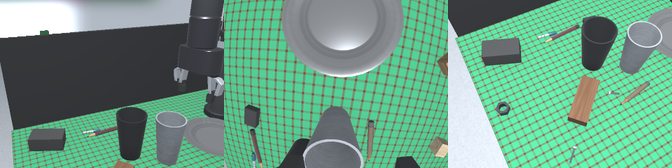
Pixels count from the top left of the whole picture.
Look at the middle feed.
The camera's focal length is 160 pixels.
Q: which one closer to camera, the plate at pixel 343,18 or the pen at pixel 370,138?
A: The plate.
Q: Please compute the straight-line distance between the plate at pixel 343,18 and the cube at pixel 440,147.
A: 29.6 centimetres.
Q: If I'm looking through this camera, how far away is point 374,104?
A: 26.4 centimetres.
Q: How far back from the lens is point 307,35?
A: 23.3 centimetres.
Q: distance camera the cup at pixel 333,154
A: 21.8 centimetres.
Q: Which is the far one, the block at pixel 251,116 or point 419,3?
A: The block at pixel 251,116.
